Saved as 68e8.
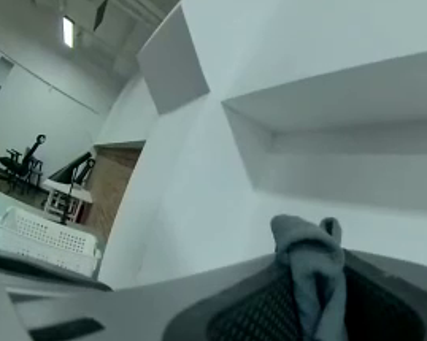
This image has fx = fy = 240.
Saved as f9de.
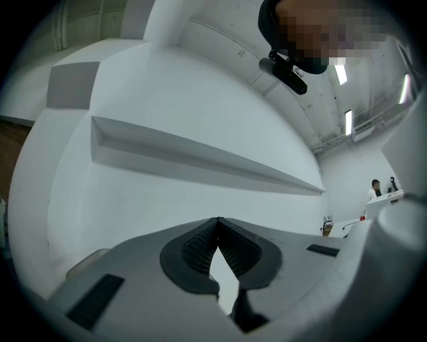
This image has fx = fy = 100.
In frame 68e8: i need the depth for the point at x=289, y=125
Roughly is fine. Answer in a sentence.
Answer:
The picture puts the point at x=289, y=125 at a depth of 19 inches.
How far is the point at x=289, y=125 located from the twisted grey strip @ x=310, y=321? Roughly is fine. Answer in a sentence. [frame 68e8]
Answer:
The segment joining the point at x=289, y=125 and the twisted grey strip @ x=310, y=321 has a length of 17 inches.
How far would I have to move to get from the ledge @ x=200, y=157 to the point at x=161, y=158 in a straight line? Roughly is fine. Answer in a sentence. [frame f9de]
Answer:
Measured in 3D, the distance from the ledge @ x=200, y=157 to the point at x=161, y=158 is 8 inches.
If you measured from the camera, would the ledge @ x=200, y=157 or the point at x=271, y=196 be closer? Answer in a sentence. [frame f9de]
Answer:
For the ledge @ x=200, y=157 versus the point at x=271, y=196, closer to the camera is the ledge @ x=200, y=157.
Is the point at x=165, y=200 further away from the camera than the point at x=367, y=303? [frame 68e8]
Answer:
Yes.
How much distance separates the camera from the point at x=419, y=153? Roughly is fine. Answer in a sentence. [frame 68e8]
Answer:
The distance from the camera to the point at x=419, y=153 is 10 inches.
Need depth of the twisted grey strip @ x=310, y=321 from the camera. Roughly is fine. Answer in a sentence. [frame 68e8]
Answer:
The twisted grey strip @ x=310, y=321 sits 3 inches from the camera.
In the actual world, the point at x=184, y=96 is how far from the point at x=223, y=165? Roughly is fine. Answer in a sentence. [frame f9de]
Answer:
The distance of the point at x=184, y=96 from the point at x=223, y=165 is about 19 inches.
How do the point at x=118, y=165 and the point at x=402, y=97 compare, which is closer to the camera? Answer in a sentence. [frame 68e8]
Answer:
Between the point at x=118, y=165 and the point at x=402, y=97, the one closer to the camera is the point at x=402, y=97.
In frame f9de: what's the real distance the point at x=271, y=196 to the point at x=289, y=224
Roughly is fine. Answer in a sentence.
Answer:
The segment joining the point at x=271, y=196 and the point at x=289, y=224 has a length of 19 inches.
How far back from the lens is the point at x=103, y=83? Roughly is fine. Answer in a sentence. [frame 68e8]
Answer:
Measured from the camera, the point at x=103, y=83 is 195 inches away.
